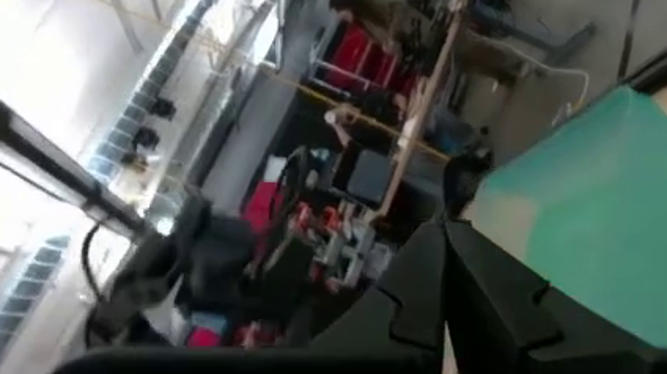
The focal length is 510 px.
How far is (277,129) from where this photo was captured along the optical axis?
13.767ft

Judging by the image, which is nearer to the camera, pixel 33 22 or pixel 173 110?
pixel 33 22

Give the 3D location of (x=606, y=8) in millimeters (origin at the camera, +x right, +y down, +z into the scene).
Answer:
(1515, -990, 2629)

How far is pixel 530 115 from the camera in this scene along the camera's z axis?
2984mm

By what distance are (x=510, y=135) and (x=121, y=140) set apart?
2.53 meters

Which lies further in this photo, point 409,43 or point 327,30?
point 327,30

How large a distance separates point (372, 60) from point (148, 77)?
164.1 centimetres

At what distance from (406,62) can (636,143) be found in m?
2.42

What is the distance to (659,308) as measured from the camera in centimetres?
26.6

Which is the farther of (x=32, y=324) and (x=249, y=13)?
(x=249, y=13)

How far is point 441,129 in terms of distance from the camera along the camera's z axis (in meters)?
3.03

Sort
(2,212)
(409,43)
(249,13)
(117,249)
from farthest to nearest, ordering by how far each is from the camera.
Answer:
(249,13) → (117,249) → (2,212) → (409,43)

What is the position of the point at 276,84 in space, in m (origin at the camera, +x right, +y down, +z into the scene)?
(-0.467, -0.860, 4.274)

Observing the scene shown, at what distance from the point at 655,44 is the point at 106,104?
3195 millimetres

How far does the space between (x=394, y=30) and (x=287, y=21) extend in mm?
2014

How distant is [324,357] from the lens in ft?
0.12

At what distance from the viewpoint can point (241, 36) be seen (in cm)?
406.7

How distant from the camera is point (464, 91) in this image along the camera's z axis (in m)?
4.28

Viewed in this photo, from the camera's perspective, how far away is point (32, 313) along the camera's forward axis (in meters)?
3.21

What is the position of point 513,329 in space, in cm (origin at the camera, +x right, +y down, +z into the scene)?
(2.2, 1.7, 6.1)

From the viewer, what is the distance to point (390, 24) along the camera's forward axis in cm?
257.7

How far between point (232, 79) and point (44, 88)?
1467 mm

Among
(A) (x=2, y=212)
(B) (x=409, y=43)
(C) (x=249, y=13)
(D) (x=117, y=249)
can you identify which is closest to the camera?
(B) (x=409, y=43)
